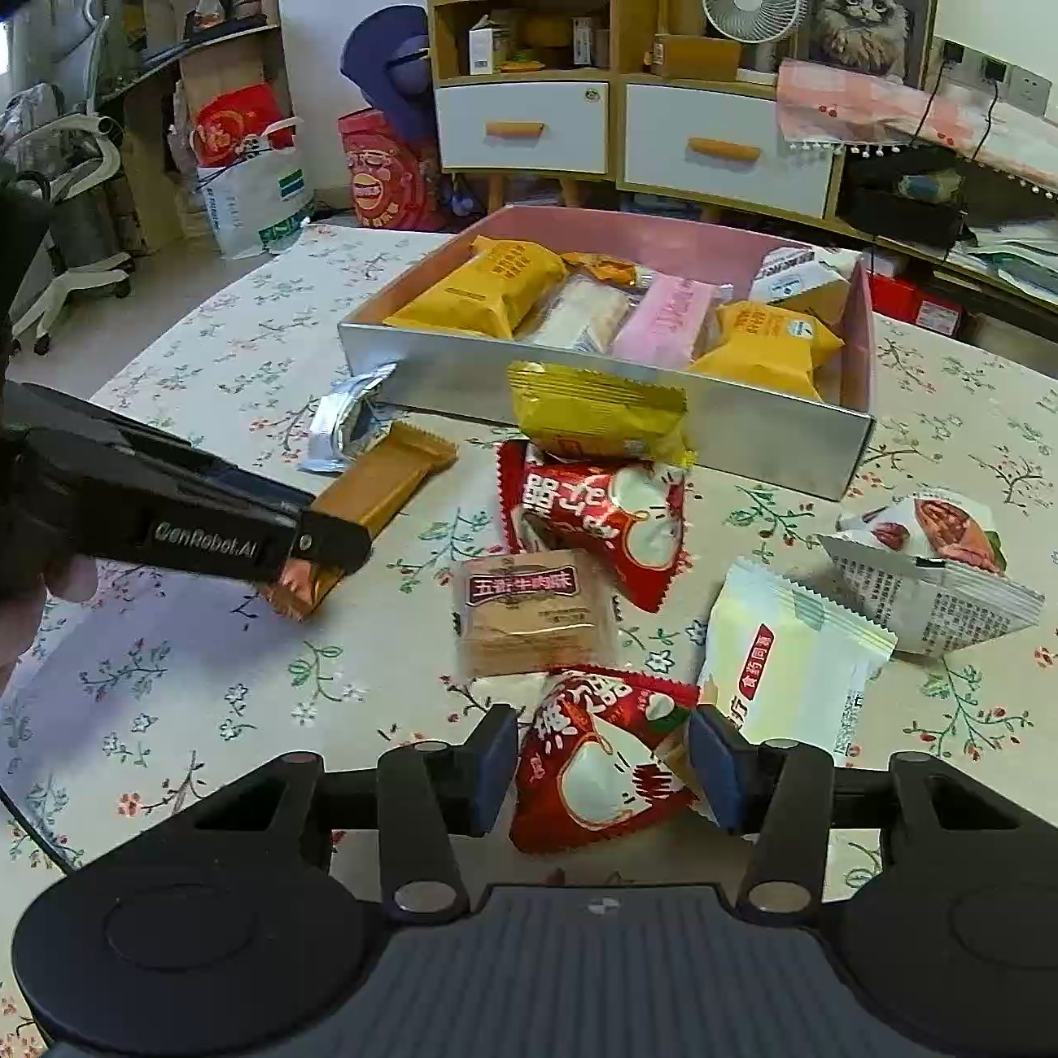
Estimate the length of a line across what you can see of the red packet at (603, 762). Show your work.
Real size: about 3.8 cm
Opposite edges: (600, 840), (608, 669)
Size in pixels = sqrt((608 - 600)^2 + (840 - 669)^2) = 171 px
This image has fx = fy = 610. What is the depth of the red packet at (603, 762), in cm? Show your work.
Depth = focal length * real size / size in pixels = 610 * 3.8 / 171 = 13.6 cm
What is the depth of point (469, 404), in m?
0.271
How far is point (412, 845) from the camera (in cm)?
6.4
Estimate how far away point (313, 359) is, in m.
0.328
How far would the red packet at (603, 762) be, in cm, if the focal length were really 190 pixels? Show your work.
Depth = focal length * real size / size in pixels = 190 * 3.8 / 171 = 4.2 cm
